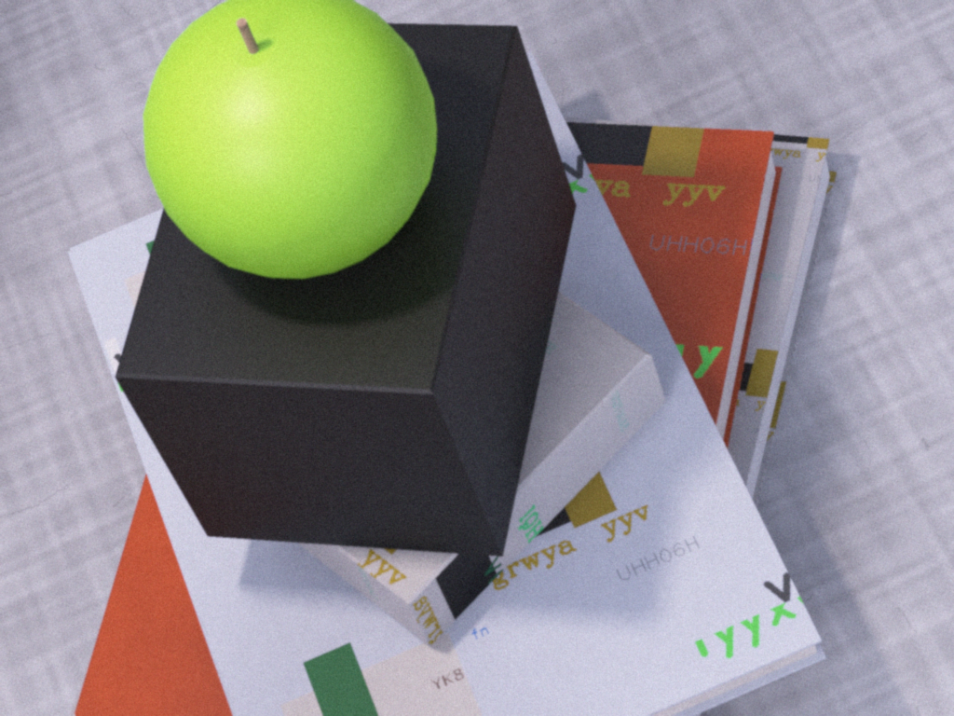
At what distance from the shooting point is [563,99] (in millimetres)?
969

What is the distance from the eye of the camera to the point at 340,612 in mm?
836

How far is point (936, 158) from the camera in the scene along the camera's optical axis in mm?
928

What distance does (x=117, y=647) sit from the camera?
2.811 feet

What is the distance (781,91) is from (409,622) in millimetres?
225

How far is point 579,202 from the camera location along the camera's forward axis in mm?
890

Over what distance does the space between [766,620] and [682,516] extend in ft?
0.127

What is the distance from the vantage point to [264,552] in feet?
2.792

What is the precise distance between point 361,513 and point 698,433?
9.9cm

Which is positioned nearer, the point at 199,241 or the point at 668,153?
the point at 199,241

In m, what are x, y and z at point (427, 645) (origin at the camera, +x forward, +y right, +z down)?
(0.825, -0.013, 0.074)

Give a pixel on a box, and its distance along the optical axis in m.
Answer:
(374, 344), 0.751 m

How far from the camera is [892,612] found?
85.3cm

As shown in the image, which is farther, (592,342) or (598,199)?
(598,199)

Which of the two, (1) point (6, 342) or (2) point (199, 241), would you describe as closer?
(2) point (199, 241)

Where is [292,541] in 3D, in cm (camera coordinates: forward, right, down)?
(82.0, -4.7, 4.7)

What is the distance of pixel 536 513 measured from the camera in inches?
32.61

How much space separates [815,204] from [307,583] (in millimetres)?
190
